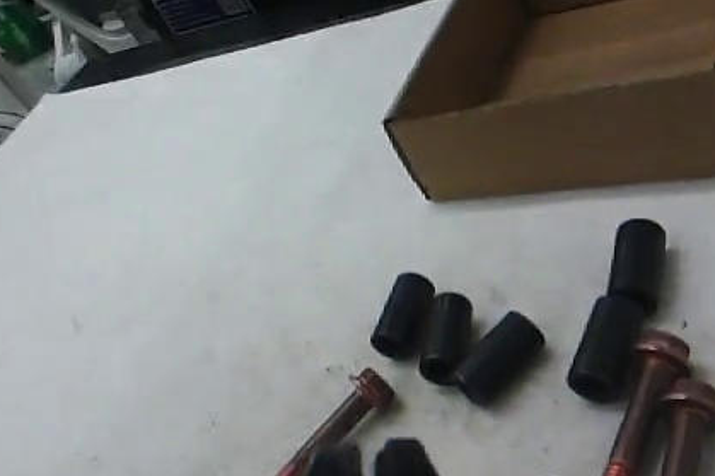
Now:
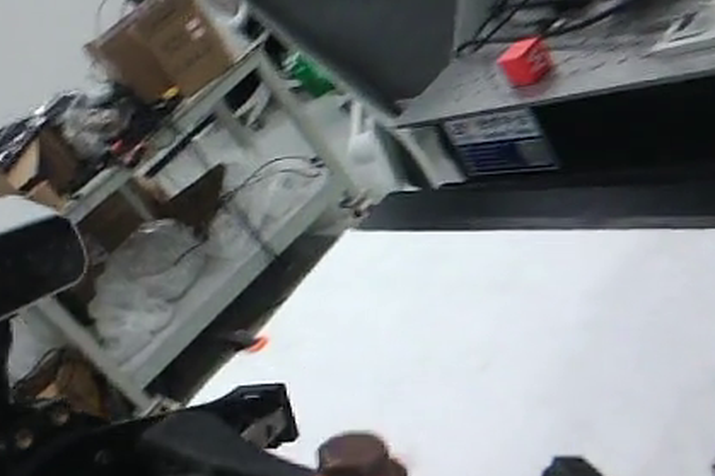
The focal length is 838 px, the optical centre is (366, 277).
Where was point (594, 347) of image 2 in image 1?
[289, 122]
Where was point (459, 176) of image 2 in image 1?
[162, 39]
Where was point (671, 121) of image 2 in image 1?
out of view
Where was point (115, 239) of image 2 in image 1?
out of view
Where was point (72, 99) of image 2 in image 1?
out of view
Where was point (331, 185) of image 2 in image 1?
hidden
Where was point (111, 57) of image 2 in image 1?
out of view
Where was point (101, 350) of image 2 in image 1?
out of view
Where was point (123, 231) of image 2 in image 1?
out of view
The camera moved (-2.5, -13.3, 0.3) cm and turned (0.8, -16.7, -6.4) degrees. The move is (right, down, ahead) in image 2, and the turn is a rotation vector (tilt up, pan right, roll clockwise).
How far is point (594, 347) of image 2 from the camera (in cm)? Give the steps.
In image 1: (289, 122)
Lens distortion: small
Without the rotation = (289, 122) rotated by (-0.8, 16.7, 6.4) degrees = (553, 137)
Parallax in y = 137 − 347 = -210 px
Pixels from centre = 137 − 277 = -140 px
Depth = (focal length × move down − pixels from centre × move ahead) / parallax = (838 × (-13.3) − (-140) × 0.3) / (-210) = (-11145.4 − (-42)) / (-210) = -11103.4 / (-210) = 52.9 cm
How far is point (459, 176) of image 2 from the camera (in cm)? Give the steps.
In image 1: (162, 39)
Lens distortion: small
Without the rotation = (162, 39) rotated by (-0.8, 16.7, 6.4) degrees = (436, 50)
Parallax in y = 50 − 176 = -126 px
Pixels from centre = 50 − 277 = -227 px
Depth = (focal length × move down − pixels from centre × move ahead) / parallax = (838 × (-13.3) − (-227) × 0.3) / (-126) = (-11145.4 − (-68.1)) / (-126) = -11077.3 / (-126) = 87.9 cm
